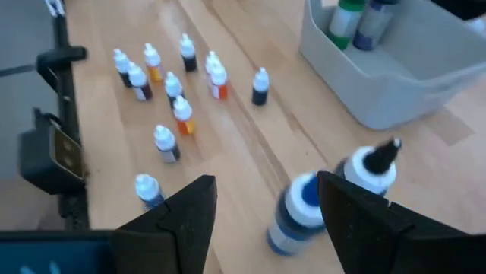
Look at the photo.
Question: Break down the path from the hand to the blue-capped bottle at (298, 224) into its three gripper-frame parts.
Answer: right by 21 mm, down by 42 mm, forward by 21 mm

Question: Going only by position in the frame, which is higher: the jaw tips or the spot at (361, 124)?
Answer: the spot at (361, 124)

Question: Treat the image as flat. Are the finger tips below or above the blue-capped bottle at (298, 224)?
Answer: above

